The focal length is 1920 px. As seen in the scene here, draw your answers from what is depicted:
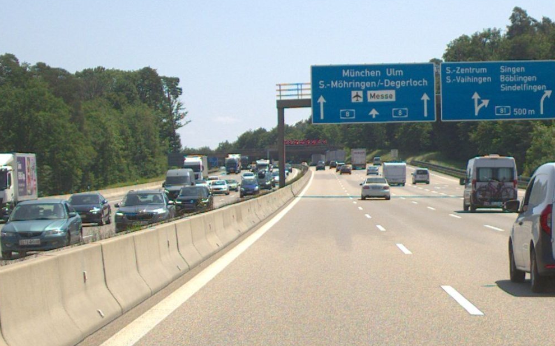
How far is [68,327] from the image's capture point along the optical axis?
1691 cm

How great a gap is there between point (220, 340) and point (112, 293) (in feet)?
8.53

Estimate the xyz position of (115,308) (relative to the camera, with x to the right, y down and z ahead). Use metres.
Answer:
(-1.70, 1.41, 20.27)

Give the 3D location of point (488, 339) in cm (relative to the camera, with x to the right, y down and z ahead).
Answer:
(203, 159, 1837)

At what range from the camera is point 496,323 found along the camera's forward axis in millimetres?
20067

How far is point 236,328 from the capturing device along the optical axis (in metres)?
19.7

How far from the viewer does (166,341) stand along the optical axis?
1816 cm

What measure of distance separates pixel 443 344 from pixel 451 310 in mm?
4422

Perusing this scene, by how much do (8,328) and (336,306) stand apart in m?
9.05

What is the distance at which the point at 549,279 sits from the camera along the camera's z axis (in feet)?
89.2

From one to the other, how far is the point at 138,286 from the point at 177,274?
4.61 meters

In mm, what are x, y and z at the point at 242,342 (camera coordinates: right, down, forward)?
(-333, 1589, 18114)

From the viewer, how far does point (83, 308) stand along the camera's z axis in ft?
60.4

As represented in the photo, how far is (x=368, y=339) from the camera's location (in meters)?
18.4

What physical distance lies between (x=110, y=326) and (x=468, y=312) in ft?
15.7

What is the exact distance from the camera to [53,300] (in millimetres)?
16671

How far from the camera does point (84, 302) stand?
1865 centimetres
